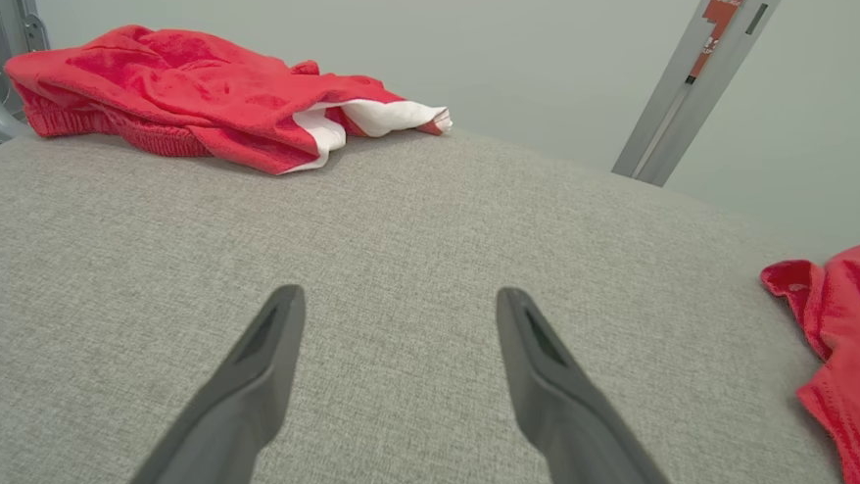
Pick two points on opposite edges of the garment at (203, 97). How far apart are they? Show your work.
Physical size ~ 25.5 cm
Edges: (6, 66), (399, 129)
Size in the image = sqrt((399 - 6)**2 + (129 - 66)**2) = 398 px
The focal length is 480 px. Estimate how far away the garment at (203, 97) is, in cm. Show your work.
Depth = focal length * physical size / size in the image = 480 * 25.5 / 398 = 30.8 cm
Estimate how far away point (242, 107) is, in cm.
28.8
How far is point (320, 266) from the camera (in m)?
0.24
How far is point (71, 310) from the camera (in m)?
0.20
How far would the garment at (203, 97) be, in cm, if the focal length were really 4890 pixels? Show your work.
Depth = focal length * physical size / size in the image = 4890 * 25.5 / 398 = 313.3 cm
